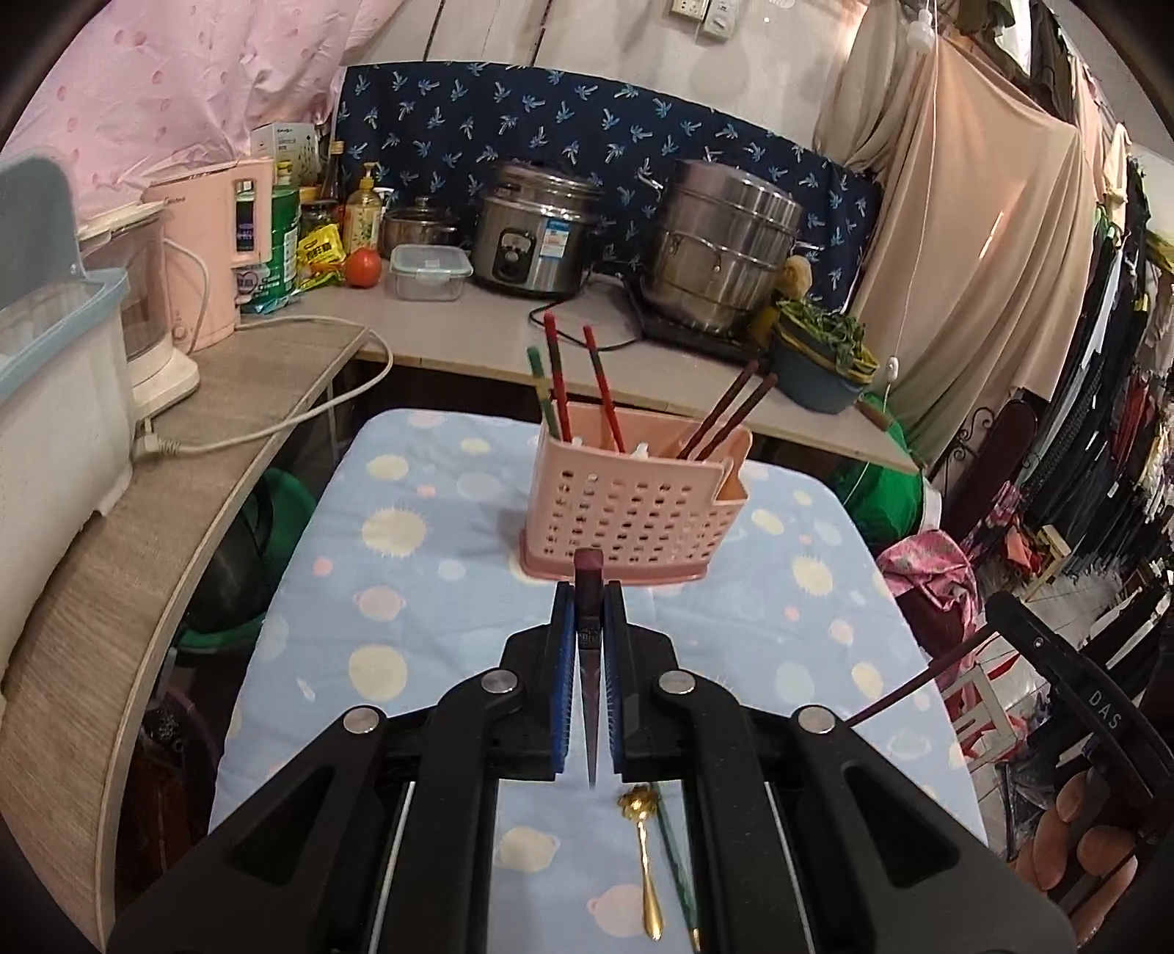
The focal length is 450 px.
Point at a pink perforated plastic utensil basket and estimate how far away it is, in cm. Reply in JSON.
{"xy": [658, 518], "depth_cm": 36.2}
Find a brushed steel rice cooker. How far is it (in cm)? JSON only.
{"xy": [540, 213], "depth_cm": 72.2}
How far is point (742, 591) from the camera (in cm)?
43.2
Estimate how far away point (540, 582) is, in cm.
39.1
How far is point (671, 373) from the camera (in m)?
0.732
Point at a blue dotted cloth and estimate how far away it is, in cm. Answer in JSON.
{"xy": [405, 588], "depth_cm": 34.8}
